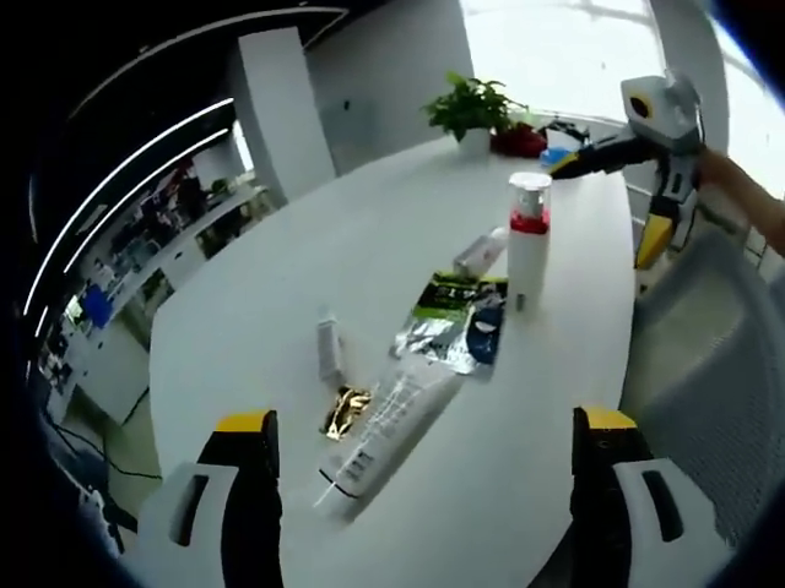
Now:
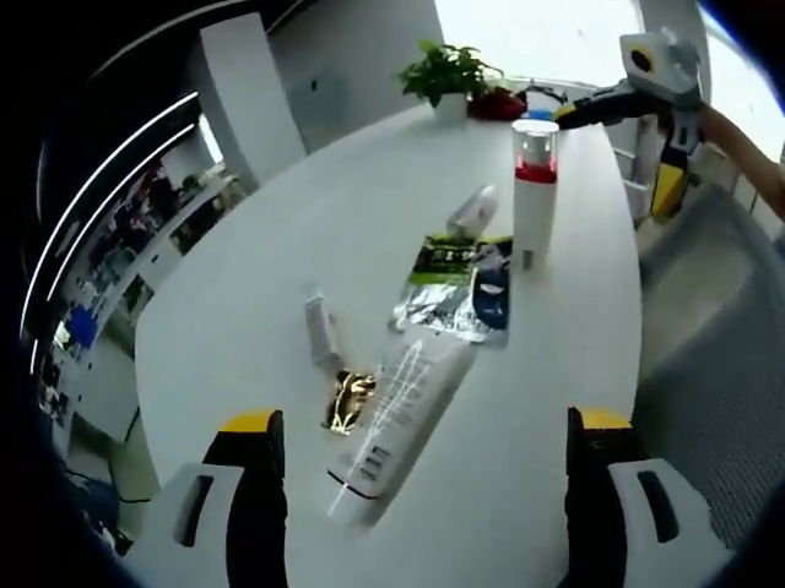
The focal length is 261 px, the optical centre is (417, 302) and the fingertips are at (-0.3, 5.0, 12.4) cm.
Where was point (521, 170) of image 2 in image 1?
[516, 222]
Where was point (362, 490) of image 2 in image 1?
[346, 489]
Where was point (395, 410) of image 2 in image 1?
[383, 424]
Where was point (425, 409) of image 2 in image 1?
[409, 426]
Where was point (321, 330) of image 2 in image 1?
[330, 349]
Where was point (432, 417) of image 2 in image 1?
[415, 433]
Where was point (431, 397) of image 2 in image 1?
[416, 416]
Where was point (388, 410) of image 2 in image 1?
[377, 424]
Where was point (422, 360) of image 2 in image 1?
[413, 385]
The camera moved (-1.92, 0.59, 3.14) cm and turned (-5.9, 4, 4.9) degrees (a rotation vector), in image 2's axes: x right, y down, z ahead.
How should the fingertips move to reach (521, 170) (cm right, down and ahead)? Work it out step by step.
Same point in image 1: (516, 222)
Lens distortion: too large to triangulate
Depth by eye: about 18.4 cm
Right of the camera: about 8.7 cm
Down from the camera: about -10.9 cm
Offset = (right, down, depth) - fingertips = (8.7, -10.9, 18.4) - (-0.3, 5.0, 12.4) = (9.0, -15.9, 6.0) cm
Between the fingers? no
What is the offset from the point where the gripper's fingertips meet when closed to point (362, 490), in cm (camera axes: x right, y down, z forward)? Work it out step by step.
Same point in image 1: (346, 489)
Lens distortion: too large to triangulate
Depth by eye: about 14.7 cm
Right of the camera: about -3.9 cm
Down from the camera: about 13.4 cm
Offset = (right, down, depth) - fingertips = (-3.9, 13.4, 14.7) - (-0.3, 5.0, 12.4) = (-3.6, 8.4, 2.3) cm
Between the fingers? no
